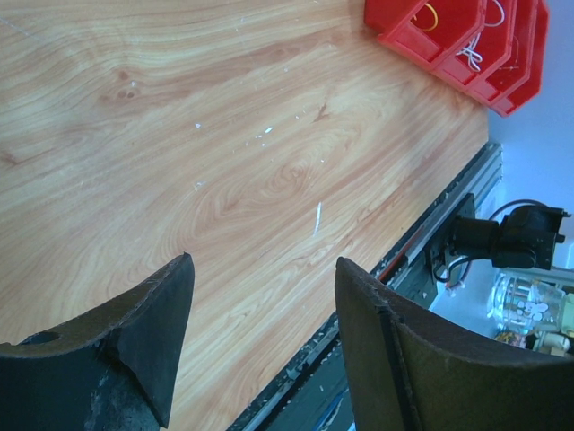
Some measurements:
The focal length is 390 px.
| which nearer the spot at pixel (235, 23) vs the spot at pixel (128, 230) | spot at pixel (128, 230) |
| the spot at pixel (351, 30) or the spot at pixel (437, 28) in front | spot at pixel (351, 30) |
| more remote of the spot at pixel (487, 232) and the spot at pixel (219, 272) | spot at pixel (487, 232) |
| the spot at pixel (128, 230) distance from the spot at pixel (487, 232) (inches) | 21.6 |
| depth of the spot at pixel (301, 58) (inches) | 13.3 |
